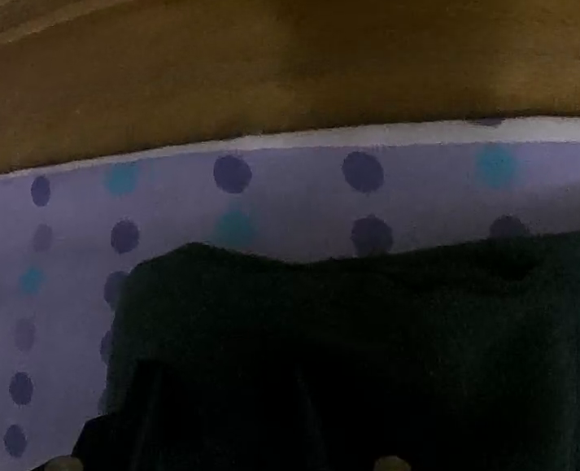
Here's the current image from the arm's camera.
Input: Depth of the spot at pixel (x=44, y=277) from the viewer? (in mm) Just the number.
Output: 158
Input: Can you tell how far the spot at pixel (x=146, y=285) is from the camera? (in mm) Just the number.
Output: 142
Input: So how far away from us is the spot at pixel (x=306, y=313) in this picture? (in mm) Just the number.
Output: 135
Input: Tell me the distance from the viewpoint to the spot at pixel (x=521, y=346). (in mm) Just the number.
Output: 123
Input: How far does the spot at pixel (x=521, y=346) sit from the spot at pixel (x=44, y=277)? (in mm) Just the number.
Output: 154
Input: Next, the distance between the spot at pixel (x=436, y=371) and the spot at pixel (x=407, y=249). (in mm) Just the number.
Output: 34
